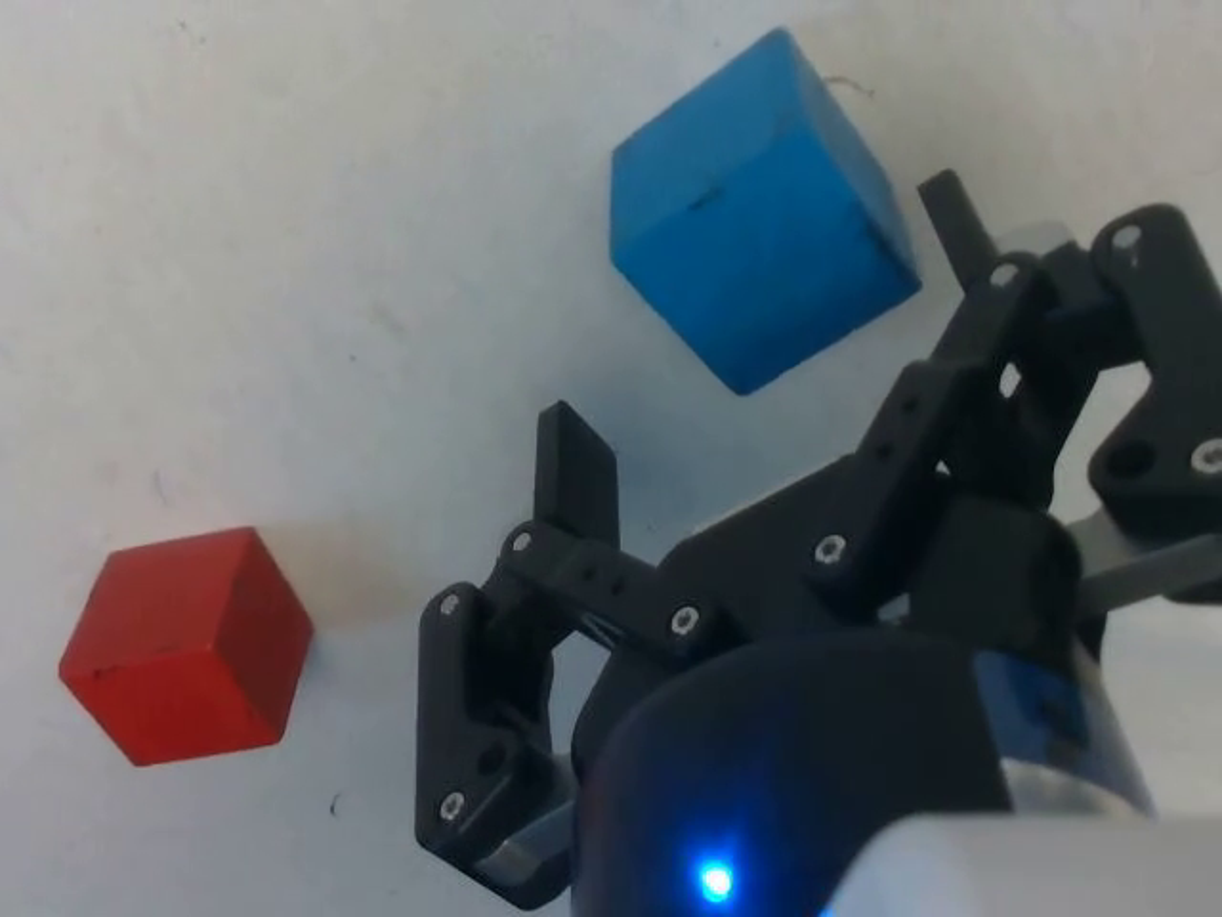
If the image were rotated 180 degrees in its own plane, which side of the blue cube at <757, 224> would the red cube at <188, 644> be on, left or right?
right
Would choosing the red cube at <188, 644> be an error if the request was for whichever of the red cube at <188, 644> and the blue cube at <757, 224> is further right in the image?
yes
